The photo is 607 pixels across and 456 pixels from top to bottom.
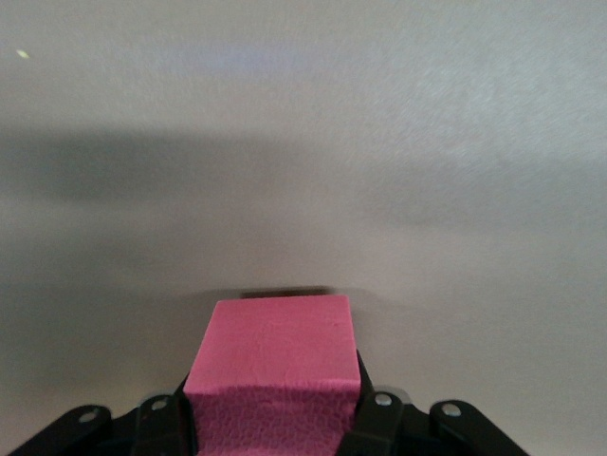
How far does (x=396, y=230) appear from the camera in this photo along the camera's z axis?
6.84 inches

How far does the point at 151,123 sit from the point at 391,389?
0.18 meters

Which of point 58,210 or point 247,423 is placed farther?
point 58,210

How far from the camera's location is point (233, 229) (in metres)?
0.18

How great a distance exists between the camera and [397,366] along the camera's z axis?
0.633 feet

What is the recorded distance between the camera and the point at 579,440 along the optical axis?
0.20 m

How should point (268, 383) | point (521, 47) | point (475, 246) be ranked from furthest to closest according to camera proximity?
point (475, 246)
point (521, 47)
point (268, 383)

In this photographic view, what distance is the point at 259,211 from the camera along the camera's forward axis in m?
0.17

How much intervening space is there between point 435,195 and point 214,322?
112 millimetres

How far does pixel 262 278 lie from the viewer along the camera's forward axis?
0.598 feet

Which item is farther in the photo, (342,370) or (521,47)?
(521,47)

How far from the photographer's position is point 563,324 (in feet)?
0.60

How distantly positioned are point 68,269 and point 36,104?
7.9 cm

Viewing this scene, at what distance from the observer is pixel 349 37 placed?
15.3cm

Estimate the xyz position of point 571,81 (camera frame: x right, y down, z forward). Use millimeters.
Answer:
(113, -63, 155)

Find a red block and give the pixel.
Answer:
(274, 361)

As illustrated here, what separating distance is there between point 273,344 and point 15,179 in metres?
0.15

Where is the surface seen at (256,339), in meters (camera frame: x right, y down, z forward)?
(-0.018, 0.040, 0.134)
